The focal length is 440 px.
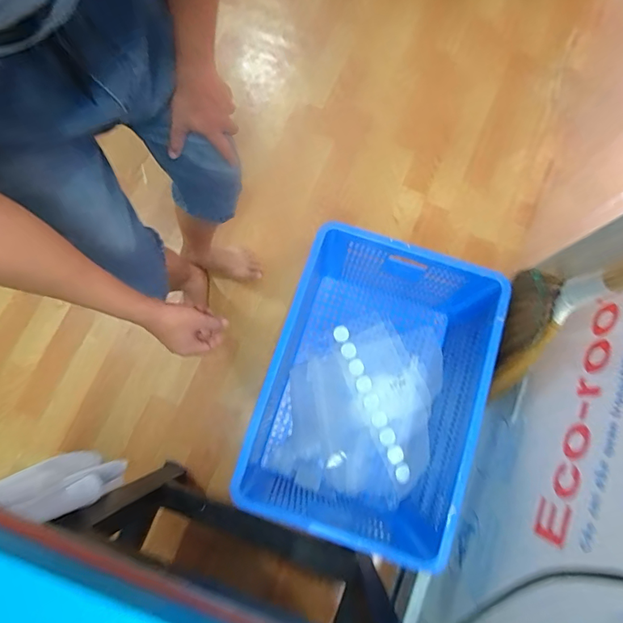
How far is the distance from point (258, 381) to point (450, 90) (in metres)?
1.125

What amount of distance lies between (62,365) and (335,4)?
4.740 ft

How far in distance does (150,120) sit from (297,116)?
0.820 metres

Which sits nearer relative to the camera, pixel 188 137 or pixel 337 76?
pixel 188 137

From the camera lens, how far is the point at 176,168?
0.752m

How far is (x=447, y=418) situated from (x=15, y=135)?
37.63 inches

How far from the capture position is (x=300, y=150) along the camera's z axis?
4.448 ft

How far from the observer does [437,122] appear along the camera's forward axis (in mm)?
1409

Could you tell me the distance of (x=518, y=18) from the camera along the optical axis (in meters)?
1.467

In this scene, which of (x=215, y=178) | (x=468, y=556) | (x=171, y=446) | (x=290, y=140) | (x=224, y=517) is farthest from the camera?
(x=290, y=140)

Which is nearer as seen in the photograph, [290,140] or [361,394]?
[361,394]

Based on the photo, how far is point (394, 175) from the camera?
1.350m

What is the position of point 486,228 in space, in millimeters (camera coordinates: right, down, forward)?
(531, -250, 1327)

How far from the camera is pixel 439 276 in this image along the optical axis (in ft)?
3.305

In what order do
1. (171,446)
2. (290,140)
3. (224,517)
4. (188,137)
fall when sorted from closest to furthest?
(188,137) < (224,517) < (171,446) < (290,140)

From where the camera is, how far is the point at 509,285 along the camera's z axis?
90.6 centimetres

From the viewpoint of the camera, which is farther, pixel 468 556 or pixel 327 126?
pixel 327 126

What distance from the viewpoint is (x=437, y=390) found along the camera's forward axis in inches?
45.69

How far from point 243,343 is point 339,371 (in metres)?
0.287

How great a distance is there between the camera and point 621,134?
1.377 m

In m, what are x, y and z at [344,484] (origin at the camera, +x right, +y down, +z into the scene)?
(0.086, 0.450, 1.139)

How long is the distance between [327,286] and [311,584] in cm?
79.6

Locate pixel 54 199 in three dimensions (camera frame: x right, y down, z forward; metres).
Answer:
(-0.341, -0.148, 0.579)
